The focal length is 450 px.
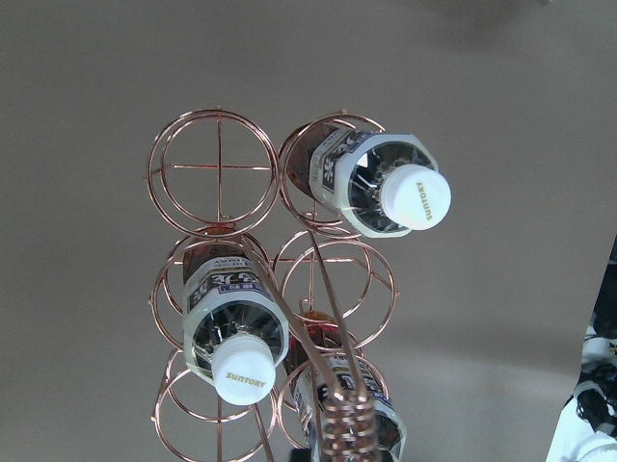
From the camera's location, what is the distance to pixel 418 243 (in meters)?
0.58

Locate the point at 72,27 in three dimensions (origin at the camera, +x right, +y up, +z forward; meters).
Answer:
(-0.272, 0.238, 0.515)

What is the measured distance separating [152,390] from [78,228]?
0.744 ft

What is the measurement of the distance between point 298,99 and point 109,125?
227mm

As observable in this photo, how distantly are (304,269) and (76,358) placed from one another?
0.31 m

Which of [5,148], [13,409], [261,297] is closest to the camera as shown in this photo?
[261,297]

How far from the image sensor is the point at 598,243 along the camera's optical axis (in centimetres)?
59.9

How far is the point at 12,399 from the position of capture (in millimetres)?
570

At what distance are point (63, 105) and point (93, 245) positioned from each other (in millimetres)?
170

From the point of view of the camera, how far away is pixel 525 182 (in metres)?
0.58

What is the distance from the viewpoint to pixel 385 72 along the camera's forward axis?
549 mm

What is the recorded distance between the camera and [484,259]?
59.1cm

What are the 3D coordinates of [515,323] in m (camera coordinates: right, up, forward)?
(0.279, -0.122, 0.606)

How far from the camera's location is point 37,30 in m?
0.51

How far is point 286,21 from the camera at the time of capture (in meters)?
0.53

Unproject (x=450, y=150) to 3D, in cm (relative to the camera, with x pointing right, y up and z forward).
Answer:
(17.9, 10.5, 56.7)

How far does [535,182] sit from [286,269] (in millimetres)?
341

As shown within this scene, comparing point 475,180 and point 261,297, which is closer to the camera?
point 261,297

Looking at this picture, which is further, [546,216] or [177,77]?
[546,216]

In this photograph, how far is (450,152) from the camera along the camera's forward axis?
0.57 metres

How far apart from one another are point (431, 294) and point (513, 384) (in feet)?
0.59

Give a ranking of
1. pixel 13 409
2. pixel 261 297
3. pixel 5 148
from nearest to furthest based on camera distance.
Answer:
1. pixel 261 297
2. pixel 5 148
3. pixel 13 409
